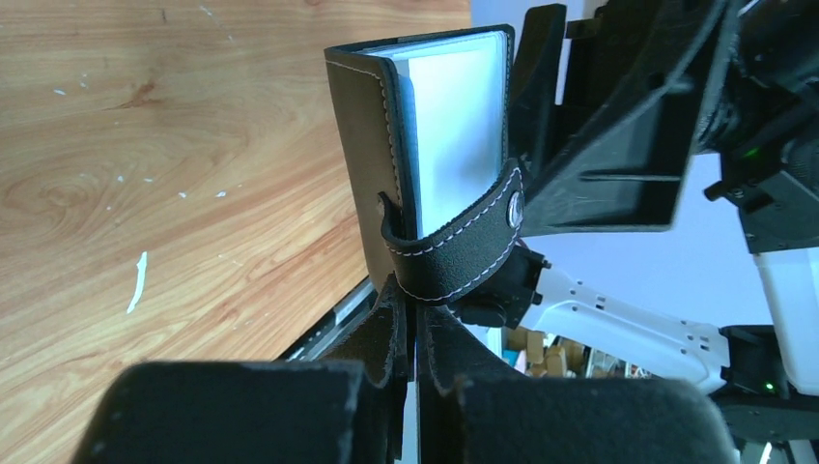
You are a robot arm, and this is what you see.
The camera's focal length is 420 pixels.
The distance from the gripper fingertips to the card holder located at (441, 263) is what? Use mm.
Around 38mm to the card holder located at (441, 263).
